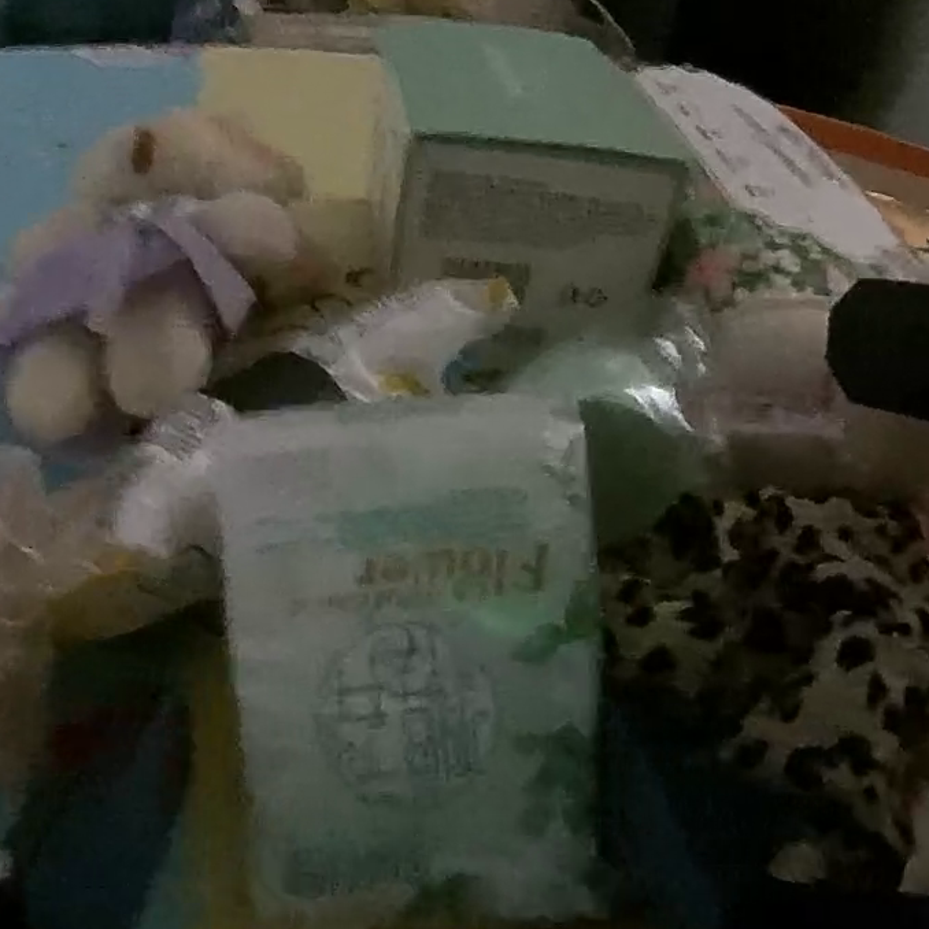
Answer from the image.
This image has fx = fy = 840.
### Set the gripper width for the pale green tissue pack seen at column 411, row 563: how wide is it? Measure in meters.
0.049

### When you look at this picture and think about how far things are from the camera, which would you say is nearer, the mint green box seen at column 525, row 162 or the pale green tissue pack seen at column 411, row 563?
pale green tissue pack

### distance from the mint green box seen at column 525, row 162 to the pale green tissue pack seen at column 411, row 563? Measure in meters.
0.099

